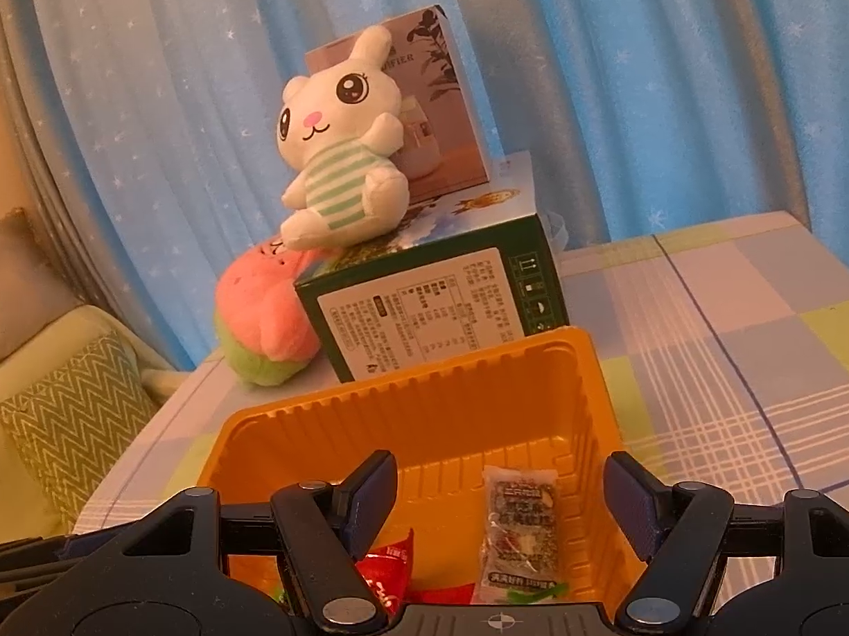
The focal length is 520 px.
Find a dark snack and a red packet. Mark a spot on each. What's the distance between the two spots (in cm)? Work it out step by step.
Dark snack: at (520, 524), depth ≈ 26.2 cm
Red packet: at (384, 572), depth ≈ 24.5 cm
Gap across the image ≈ 7.4 cm
Depth gap = 26.2 − 24.5 = 1.7 cm
Straight-line distance = √(gap across the image² + depth gap²) = √(7.4² + 1.7²) = 7.6 cm
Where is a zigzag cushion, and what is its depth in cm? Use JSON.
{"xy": [73, 406], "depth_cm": 88.6}
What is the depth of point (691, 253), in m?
0.522
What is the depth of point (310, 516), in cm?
8.3
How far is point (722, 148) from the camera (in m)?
0.585
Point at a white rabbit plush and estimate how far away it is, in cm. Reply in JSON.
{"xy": [343, 149], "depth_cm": 37.9}
